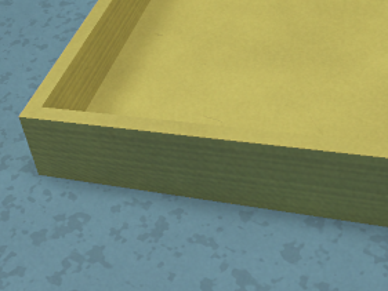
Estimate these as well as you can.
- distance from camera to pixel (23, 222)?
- about 0.190 meters
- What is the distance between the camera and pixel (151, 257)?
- about 0.178 meters
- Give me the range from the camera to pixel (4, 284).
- about 0.175 meters
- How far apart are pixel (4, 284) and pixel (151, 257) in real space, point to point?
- about 0.038 meters
